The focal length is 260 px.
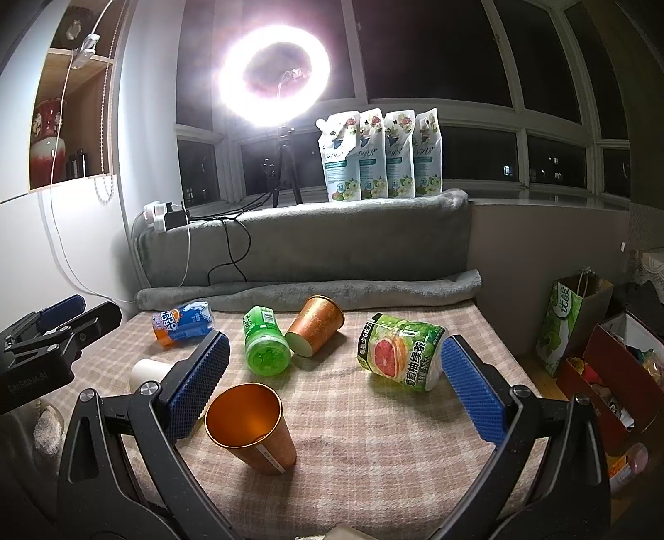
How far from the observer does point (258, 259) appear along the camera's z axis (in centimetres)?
52.7

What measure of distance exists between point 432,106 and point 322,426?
4.357ft

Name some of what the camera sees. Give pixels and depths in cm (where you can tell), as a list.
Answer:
- grey blanket roll (307,291)
- grapefruit-label bottle (401,353): 25.9 cm
- blue-orange bottle (183,326): 40.1 cm
- orange metal cup (251,428): 21.2 cm
- green bottle (266,347): 31.6 cm

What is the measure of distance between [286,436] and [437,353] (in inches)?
6.75

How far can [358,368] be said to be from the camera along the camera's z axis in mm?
331

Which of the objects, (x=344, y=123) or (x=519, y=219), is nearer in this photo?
(x=519, y=219)

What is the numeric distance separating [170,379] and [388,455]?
0.225 meters

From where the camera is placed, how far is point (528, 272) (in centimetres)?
47.4

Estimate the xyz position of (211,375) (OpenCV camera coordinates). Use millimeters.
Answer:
(-49, 46, 87)

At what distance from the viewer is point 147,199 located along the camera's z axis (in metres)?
0.634

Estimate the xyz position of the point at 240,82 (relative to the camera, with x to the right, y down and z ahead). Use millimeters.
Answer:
(-231, -444, 488)

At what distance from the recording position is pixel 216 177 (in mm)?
1160

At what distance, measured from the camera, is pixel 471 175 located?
1.132 meters

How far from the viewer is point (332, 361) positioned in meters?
0.356

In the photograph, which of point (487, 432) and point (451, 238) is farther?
point (451, 238)

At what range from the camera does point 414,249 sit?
48.9 centimetres

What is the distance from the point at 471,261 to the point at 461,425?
361 millimetres

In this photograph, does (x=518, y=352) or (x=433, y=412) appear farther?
(x=518, y=352)
